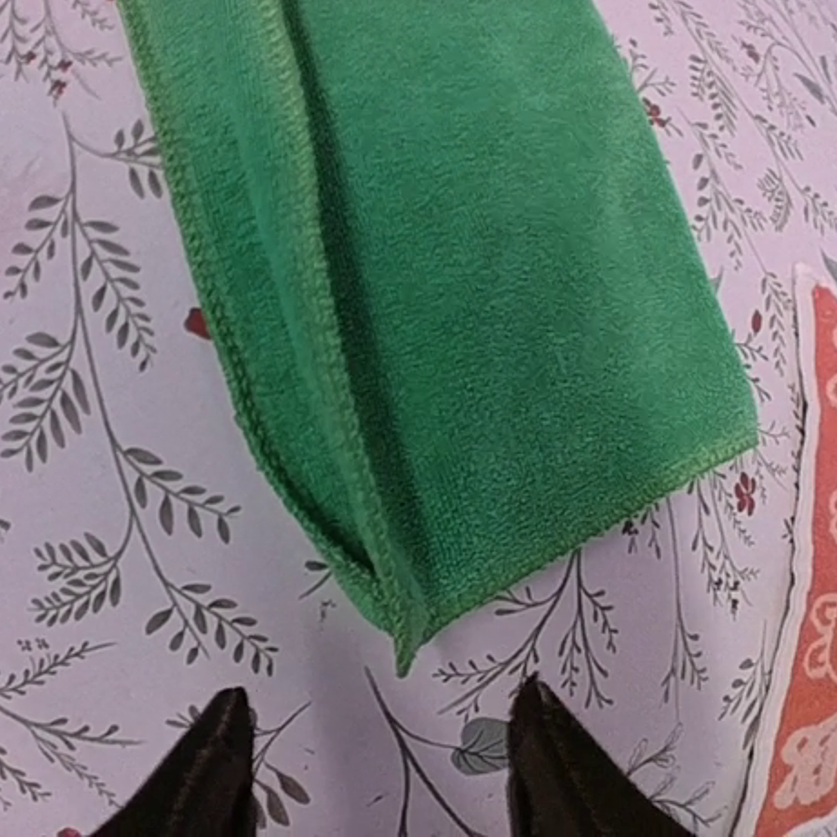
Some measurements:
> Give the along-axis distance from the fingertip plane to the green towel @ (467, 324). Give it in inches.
2.8
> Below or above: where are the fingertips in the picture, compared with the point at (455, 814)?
above
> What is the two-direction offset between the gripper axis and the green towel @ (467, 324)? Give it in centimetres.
2.0 to the right; 4.2 up
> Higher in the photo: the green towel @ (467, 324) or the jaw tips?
the green towel @ (467, 324)
